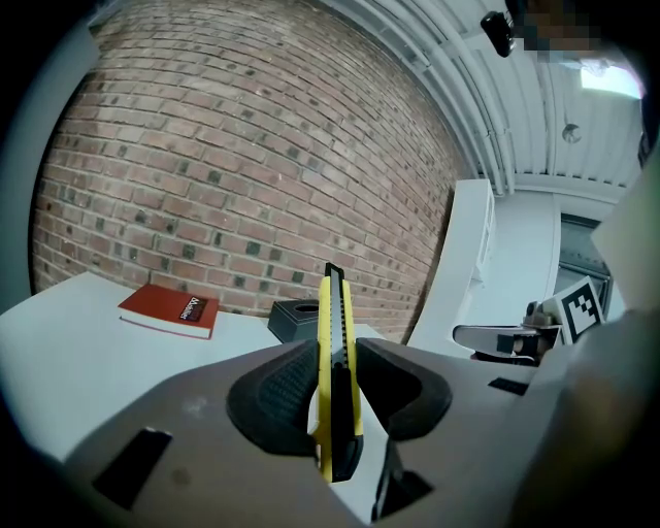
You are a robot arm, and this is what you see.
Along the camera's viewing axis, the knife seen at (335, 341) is 10.3 cm out.
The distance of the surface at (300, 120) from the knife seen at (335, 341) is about 65.4 cm.
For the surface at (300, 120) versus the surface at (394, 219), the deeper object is the surface at (394, 219).
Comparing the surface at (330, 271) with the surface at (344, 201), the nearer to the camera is the surface at (330, 271).
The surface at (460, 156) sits 108.6 cm from the camera.
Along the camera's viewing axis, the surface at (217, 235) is 39.6 cm out.
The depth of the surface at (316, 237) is 56.1 cm.
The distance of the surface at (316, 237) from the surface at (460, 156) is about 170.7 cm.
